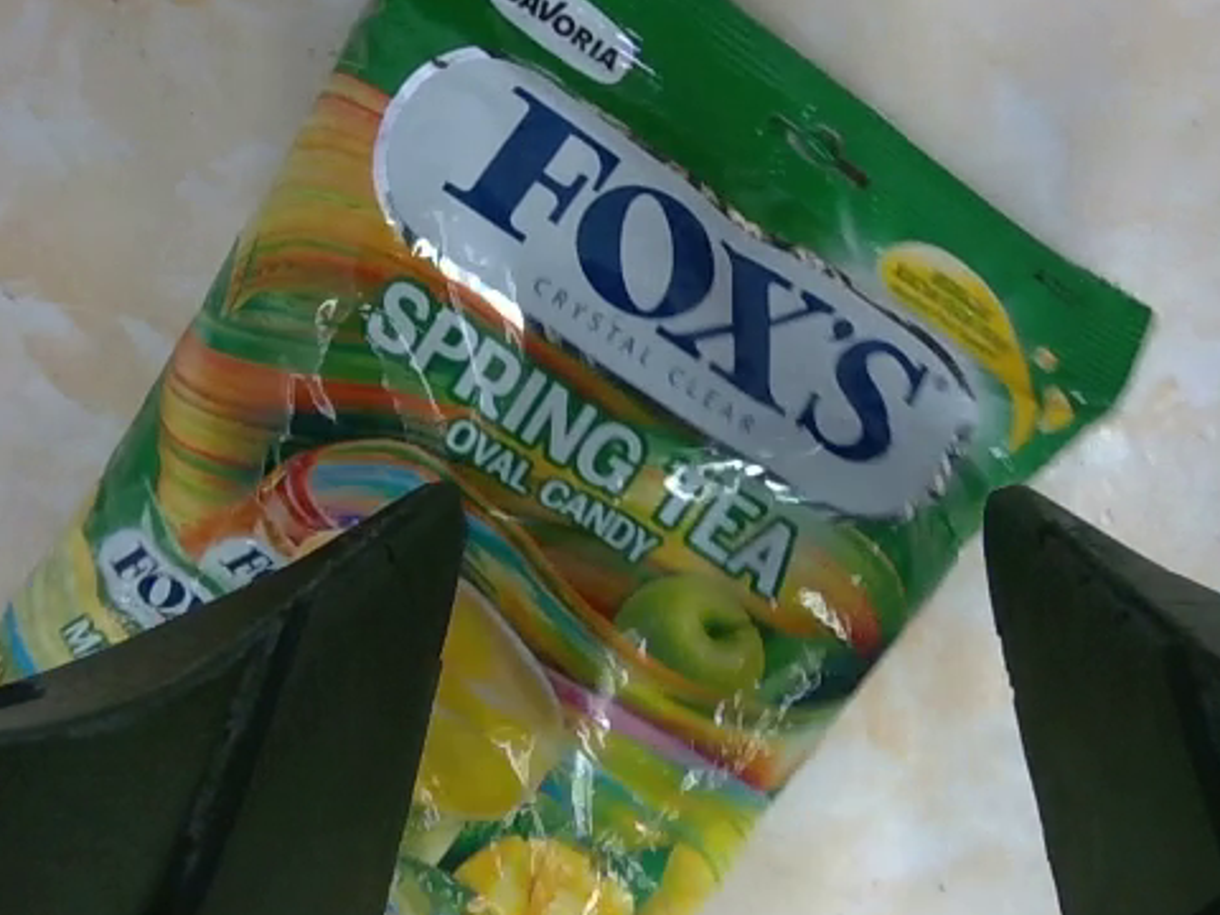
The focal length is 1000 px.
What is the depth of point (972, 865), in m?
0.197
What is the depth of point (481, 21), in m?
0.147
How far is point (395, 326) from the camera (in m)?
0.146
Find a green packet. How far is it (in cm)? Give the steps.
Position in the image: (657, 446)
Edges: (221, 269), (875, 662)
Size in the image = √((875 − 221)² + (662 − 269)²) = 763 px
Real size ≈ 11.9 cm
Depth = focal length × real size / size in the image = 1000 × 11.9 / 763 = 15.6 cm
